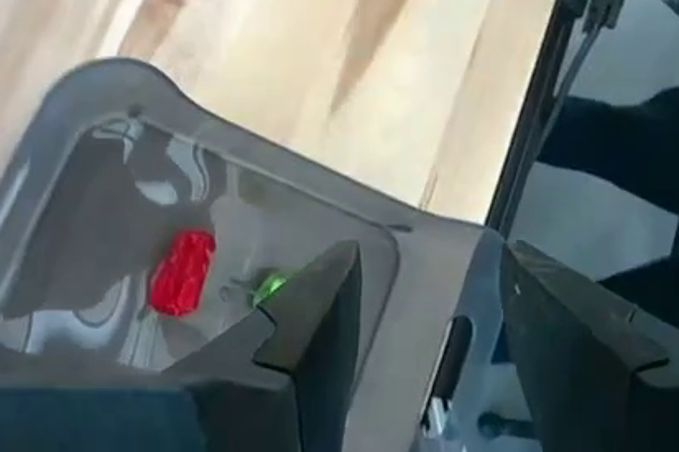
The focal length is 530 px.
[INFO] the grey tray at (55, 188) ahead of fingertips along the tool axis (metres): 0.113
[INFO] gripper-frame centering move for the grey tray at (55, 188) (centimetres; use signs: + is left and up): 15.3, -2.7
